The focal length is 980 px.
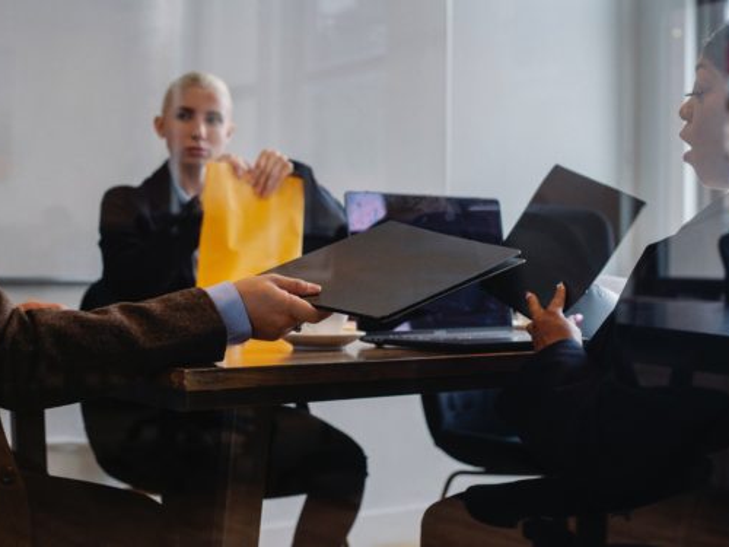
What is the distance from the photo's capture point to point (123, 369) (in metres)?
1.04

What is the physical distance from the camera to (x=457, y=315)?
1557 millimetres

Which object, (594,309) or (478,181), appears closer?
(594,309)

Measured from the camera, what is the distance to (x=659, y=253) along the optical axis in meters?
1.30

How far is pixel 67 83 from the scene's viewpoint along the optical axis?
193 cm

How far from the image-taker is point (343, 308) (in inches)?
42.7

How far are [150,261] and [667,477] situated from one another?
97 centimetres

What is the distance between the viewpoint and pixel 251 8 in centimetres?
203

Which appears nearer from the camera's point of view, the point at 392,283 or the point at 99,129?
the point at 392,283

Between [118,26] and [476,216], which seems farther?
[118,26]

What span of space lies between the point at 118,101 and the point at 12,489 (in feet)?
3.63

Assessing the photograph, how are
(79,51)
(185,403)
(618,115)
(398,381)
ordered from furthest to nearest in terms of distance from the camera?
(79,51) → (618,115) → (398,381) → (185,403)

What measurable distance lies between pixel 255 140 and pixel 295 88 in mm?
146

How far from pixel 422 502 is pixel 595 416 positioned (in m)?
0.56

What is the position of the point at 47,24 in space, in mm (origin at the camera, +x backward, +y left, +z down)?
(-1878, 610, -480)

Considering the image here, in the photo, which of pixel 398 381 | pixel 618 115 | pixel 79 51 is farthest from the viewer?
pixel 79 51

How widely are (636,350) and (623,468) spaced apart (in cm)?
17

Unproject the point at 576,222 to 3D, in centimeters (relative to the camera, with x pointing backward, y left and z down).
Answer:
(-146, -32, -8)

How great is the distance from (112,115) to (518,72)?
0.83 metres

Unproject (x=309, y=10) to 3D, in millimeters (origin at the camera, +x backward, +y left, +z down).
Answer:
(-2102, 117, -563)

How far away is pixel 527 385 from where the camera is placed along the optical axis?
1.27 meters

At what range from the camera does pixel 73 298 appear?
6.45 feet

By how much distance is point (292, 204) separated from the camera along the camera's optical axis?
1.56m
